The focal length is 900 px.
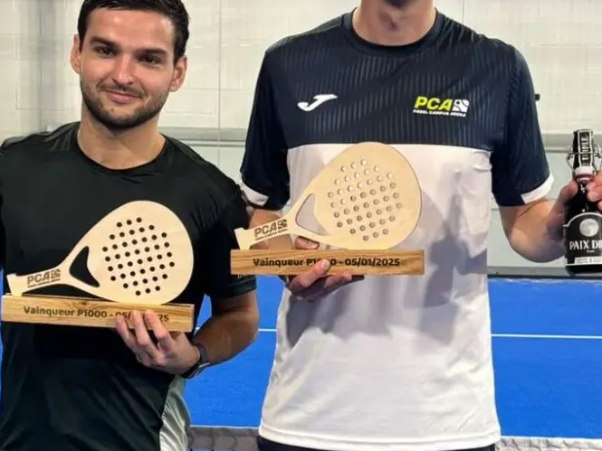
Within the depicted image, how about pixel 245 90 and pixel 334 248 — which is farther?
pixel 245 90

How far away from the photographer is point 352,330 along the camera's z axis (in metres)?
1.81

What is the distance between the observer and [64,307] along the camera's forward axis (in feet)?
5.41

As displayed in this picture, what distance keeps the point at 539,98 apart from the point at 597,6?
1.08 meters

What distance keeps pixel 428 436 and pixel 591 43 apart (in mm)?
8326

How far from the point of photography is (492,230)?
30.6 feet

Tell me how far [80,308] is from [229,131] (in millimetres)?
7653

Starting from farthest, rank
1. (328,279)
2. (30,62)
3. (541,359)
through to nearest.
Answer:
(30,62) → (541,359) → (328,279)

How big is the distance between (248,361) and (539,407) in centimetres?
182

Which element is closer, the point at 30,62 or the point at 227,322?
the point at 227,322

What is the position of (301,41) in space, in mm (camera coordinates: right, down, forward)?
(0, -399, 1926)

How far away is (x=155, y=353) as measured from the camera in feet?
5.51

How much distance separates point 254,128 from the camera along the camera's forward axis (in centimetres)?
198

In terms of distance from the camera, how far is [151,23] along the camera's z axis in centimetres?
181

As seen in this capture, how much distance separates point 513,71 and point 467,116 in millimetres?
157

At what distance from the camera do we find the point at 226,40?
9093 millimetres

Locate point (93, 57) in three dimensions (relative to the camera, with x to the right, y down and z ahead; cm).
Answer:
(-42, -34, 181)

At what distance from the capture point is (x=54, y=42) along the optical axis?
900 cm

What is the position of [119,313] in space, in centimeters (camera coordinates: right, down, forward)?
(-34, 16, 166)

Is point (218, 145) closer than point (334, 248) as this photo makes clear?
No

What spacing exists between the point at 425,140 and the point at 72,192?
73cm

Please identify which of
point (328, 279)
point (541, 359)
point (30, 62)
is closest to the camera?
point (328, 279)

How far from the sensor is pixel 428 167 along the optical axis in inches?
72.3
